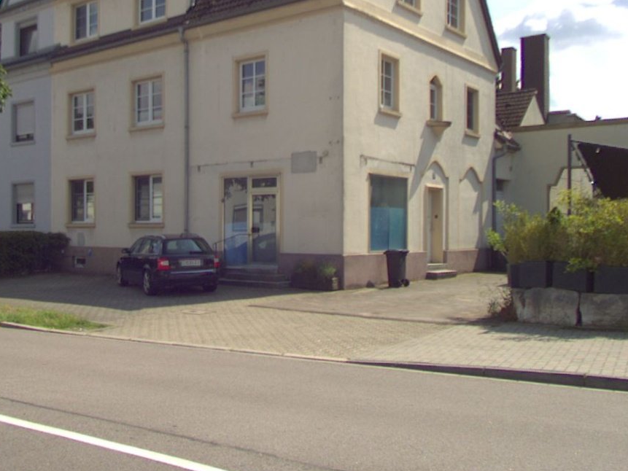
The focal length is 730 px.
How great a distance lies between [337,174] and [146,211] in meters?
7.00

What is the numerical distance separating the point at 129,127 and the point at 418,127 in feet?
28.9

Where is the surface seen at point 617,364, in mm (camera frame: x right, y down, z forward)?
(3325, 1391, 8862)

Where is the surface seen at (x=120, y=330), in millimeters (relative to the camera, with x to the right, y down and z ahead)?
(-3230, 1562, 11877)

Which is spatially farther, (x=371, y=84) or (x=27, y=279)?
(x=27, y=279)

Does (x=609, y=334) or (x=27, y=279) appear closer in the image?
(x=609, y=334)

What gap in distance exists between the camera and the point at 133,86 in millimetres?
22553

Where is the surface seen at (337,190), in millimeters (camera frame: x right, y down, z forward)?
(537, -1089, 18466)

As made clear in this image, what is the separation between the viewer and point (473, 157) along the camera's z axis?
25335 millimetres

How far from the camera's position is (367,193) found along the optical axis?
19379 mm

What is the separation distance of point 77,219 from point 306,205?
31.3 ft

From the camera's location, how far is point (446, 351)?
10.1 metres

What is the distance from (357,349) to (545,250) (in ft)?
13.7

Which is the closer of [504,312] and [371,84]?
[504,312]

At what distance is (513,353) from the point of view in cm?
975

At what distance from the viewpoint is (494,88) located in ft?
88.8

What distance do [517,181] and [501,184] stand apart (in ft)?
1.87

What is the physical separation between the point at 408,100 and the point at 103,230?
33.8ft

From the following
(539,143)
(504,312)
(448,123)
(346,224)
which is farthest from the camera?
(539,143)

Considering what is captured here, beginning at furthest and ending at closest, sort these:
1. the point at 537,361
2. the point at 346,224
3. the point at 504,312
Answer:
the point at 346,224, the point at 504,312, the point at 537,361

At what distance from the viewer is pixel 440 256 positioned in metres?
23.5

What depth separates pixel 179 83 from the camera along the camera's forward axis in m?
21.3

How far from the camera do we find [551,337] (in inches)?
443
